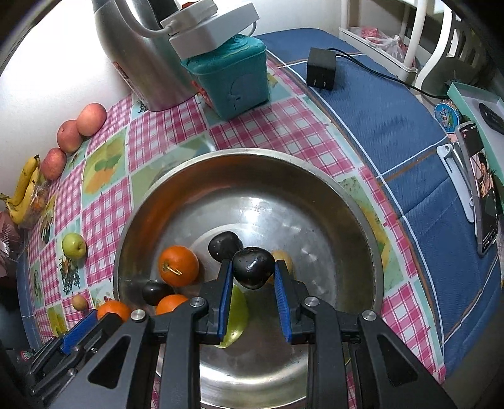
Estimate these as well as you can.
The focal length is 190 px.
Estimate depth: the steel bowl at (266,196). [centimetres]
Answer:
17 centimetres
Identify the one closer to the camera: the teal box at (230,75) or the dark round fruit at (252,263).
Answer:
The dark round fruit
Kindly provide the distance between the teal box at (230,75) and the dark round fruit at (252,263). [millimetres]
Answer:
169 millimetres
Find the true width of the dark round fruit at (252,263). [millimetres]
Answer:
25 millimetres
